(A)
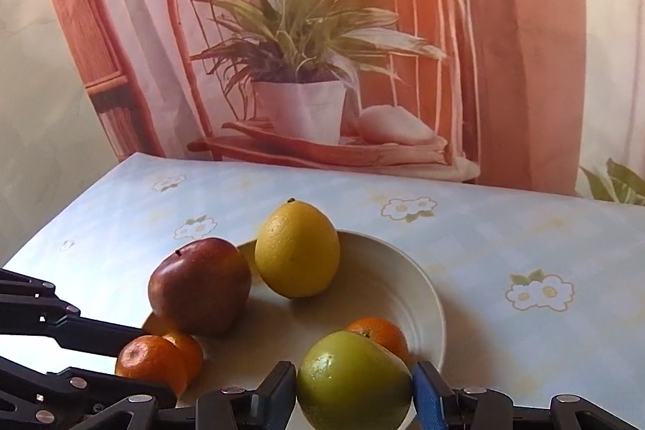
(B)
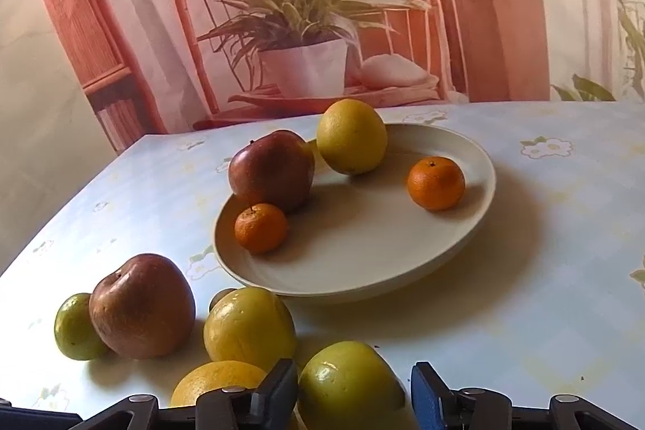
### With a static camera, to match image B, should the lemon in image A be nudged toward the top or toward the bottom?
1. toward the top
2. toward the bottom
1

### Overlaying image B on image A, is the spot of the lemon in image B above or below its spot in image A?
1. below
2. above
2

